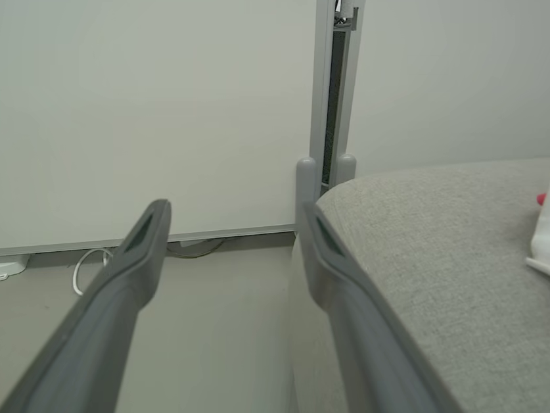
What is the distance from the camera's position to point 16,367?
513 mm

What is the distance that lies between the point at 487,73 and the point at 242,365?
68.8 centimetres

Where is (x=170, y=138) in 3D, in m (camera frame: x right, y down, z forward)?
(-0.198, -0.128, 0.586)

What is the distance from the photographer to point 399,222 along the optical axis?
289 mm

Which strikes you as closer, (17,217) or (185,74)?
(185,74)

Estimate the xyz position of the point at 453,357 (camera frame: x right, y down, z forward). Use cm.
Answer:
(9.7, 8.3, 18.8)

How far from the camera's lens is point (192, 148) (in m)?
0.604

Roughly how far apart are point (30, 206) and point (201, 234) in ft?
1.195

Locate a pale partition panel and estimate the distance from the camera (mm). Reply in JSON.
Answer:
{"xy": [48, 91], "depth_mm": 503}

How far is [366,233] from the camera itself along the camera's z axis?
291 mm

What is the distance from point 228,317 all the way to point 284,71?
47.2 cm

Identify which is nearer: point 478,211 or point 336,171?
point 478,211

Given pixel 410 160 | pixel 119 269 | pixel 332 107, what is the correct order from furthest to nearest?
pixel 410 160, pixel 332 107, pixel 119 269

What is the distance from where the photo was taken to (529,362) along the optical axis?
0.574ft

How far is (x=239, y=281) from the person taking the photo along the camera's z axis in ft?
2.336

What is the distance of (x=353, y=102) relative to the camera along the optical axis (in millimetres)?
613

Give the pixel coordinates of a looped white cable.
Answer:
[88, 262]

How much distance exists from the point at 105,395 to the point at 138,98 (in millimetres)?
568

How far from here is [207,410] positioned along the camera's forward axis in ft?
1.604
